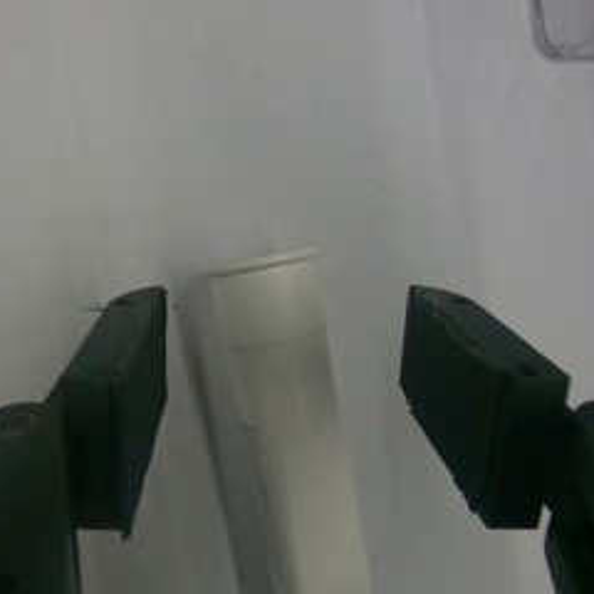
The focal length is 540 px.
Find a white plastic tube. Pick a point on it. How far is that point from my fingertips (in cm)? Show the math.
Where the fingertips would meet: pixel (279, 327), depth ≈ 11.2 cm
White plastic tube: pixel (266, 288), depth ≈ 11.2 cm
Forward = object depth - fingertip depth = 11.2 - 11.2 = 0.0 cm
Right of the fingertips ≈ -0.3 cm
Down from the fingertips ≈ -0.8 cm
Straight-line distance = √(forward² + right² + down²) = √(0.0² + (-0.3)² + (-0.8)²) = 0.9 cm
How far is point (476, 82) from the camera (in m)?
0.154
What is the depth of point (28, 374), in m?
0.124
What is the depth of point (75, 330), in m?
0.126
